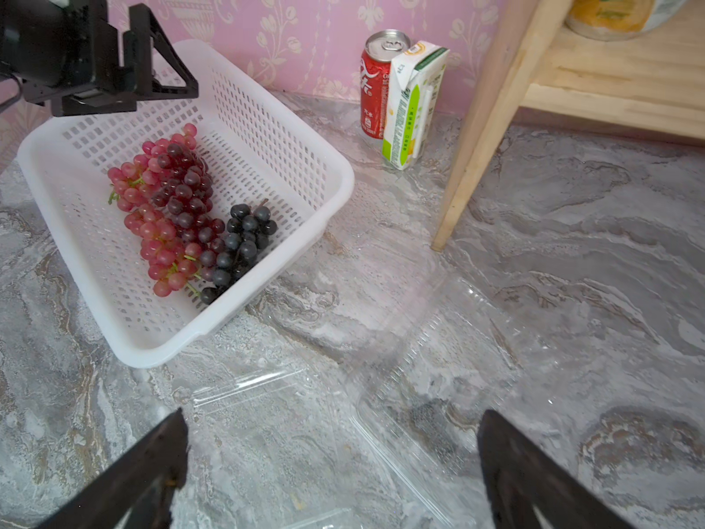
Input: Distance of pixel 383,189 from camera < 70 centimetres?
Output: Yep.
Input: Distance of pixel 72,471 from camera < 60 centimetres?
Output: Yep.
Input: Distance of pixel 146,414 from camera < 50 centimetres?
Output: Yep.
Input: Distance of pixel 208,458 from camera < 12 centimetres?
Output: Nope.
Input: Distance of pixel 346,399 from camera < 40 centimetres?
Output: Yep.
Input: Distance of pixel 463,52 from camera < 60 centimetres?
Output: Yep.
